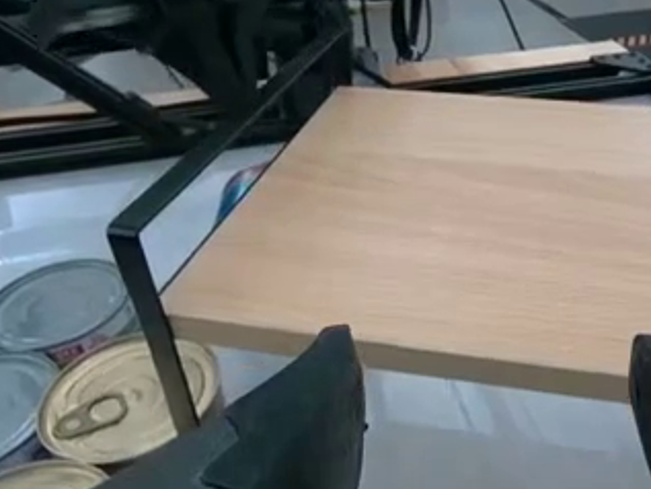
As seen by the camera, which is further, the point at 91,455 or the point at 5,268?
the point at 5,268

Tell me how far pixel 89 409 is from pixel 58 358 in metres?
0.064

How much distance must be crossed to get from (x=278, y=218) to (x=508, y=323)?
0.107 meters

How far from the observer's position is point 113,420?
1.114 ft

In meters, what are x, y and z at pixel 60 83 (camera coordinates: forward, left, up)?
(0.612, 0.221, 0.137)

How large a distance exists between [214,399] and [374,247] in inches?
5.32

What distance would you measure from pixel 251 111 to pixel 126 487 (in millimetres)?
232

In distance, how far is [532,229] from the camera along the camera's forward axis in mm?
243

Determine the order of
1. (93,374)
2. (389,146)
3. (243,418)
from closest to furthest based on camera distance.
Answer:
(243,418) < (389,146) < (93,374)

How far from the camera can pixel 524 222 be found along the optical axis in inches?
9.76

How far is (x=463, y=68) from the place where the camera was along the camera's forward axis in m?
0.742

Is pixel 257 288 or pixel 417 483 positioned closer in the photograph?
pixel 257 288

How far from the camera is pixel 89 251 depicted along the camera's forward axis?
539mm

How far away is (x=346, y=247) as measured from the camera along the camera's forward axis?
0.250 m

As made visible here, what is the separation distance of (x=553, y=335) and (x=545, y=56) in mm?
642

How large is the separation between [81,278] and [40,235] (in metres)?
0.136

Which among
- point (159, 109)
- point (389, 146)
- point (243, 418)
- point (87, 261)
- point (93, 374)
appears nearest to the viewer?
point (243, 418)

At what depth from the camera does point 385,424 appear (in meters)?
0.369

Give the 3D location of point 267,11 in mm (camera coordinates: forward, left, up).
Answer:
(409, 32, 139)

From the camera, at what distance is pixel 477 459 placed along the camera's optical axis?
33.9cm

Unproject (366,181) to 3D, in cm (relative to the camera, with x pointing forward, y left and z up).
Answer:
(28.7, -1.9, 2.7)

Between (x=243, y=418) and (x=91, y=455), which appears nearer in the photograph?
(x=243, y=418)

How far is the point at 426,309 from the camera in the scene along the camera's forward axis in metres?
0.216
